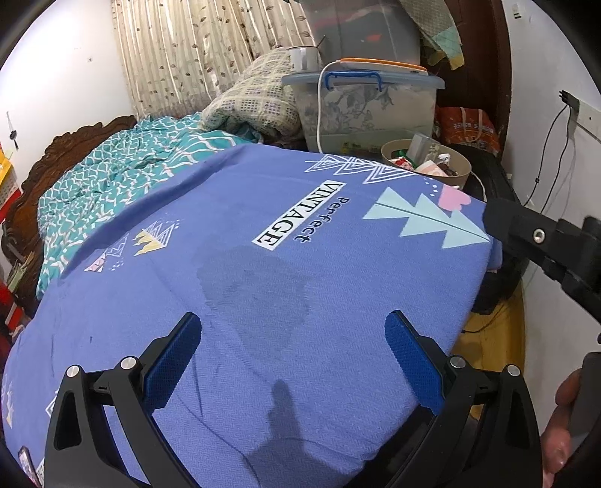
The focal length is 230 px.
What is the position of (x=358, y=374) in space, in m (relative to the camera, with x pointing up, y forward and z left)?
(-0.091, 0.149, -0.047)

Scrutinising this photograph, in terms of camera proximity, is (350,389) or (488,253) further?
(488,253)

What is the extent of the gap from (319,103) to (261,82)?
0.309 metres

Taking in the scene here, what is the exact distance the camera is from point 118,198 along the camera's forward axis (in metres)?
0.669

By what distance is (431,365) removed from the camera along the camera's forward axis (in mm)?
64

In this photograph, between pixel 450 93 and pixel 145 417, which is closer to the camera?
pixel 145 417

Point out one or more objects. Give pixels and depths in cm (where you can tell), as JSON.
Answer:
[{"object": "beige round bin", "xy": [456, 173]}, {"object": "blue printed cloth", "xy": [263, 300], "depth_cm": 21.5}]

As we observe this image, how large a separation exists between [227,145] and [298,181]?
18.50 inches

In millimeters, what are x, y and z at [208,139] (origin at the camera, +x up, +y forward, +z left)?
(411, 725, 316)

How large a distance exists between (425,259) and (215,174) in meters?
0.497

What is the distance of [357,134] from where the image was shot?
1.942 feet

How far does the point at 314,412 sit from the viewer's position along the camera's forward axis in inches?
5.28

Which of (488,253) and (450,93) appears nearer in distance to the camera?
(488,253)

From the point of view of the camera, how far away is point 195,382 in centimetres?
16.1

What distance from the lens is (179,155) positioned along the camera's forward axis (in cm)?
70.2

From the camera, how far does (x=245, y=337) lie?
0.189 metres

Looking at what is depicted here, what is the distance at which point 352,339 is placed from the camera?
0.170 m

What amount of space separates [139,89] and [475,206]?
2.644 m
